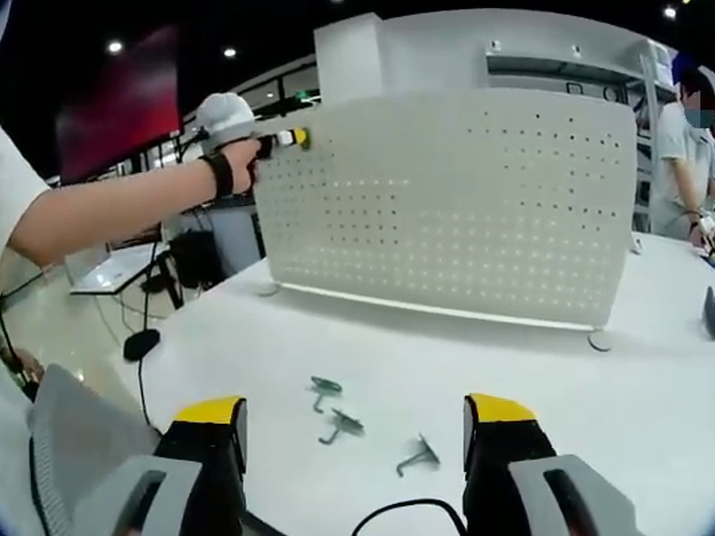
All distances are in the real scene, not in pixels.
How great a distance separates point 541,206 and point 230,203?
2.589 m

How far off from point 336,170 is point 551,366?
1.544 feet

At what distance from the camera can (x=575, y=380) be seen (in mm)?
282

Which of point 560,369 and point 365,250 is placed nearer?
point 560,369

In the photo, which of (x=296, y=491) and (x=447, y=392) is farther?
(x=447, y=392)

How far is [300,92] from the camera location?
133.99 inches

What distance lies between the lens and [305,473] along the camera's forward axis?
0.236 m

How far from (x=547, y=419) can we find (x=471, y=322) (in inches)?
8.92

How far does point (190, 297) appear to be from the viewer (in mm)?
2409

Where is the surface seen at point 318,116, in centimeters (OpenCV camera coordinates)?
(-6.8, -26.5, 44.2)

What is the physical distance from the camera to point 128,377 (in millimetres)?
363

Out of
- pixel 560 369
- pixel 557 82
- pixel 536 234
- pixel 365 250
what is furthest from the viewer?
pixel 557 82

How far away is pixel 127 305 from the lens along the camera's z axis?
7.686 ft

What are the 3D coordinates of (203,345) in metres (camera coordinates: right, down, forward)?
(-0.288, 0.146, 0.460)

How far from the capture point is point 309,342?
1.496ft

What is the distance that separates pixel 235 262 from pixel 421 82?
2.534 m

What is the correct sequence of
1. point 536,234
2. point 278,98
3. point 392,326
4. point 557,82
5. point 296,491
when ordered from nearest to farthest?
point 296,491 < point 536,234 < point 392,326 < point 557,82 < point 278,98

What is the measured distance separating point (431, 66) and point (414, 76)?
0.208m

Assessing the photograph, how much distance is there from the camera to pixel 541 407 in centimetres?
26.3

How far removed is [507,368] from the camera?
13.39 inches

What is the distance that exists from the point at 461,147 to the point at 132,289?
3.850m

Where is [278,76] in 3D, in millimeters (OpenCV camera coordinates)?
(-1166, -2845, 3383)
